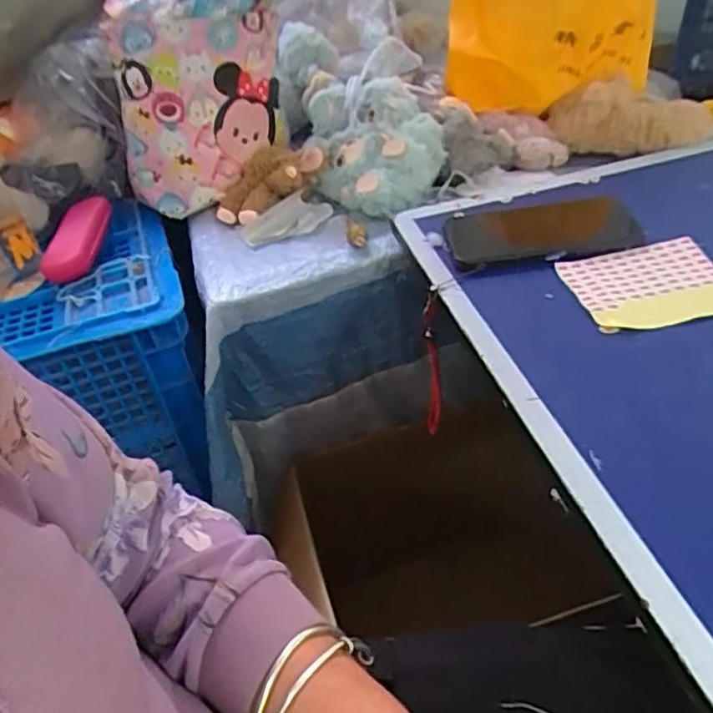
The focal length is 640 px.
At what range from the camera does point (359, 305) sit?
647mm

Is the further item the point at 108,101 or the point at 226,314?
the point at 108,101

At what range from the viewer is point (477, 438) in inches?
32.19

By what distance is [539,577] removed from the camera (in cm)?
87.8

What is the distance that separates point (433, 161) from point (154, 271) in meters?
0.314

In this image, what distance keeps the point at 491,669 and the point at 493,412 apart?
38.3 centimetres

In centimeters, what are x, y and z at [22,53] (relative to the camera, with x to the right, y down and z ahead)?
(-38.2, -34.7, 72.8)

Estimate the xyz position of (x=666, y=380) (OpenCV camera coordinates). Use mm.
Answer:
(212, 16, 434)

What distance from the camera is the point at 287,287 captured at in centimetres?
62.1

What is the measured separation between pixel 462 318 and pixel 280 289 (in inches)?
7.92

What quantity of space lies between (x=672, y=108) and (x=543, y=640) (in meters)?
0.570

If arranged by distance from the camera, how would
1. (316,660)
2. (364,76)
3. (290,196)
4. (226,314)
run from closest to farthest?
(316,660), (226,314), (290,196), (364,76)

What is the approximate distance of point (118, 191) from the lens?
754 millimetres

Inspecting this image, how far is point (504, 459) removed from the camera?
0.819m

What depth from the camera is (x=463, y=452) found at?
0.843m

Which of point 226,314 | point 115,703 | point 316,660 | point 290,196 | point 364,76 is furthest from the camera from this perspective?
point 364,76

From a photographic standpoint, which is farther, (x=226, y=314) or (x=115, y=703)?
(x=226, y=314)

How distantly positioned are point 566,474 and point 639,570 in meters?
0.070

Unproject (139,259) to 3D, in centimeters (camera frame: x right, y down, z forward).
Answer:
(-22.9, -10.2, 66.9)

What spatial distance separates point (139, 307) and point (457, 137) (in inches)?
15.29

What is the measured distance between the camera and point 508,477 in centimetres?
83.4

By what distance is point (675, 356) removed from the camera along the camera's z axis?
45.2 centimetres
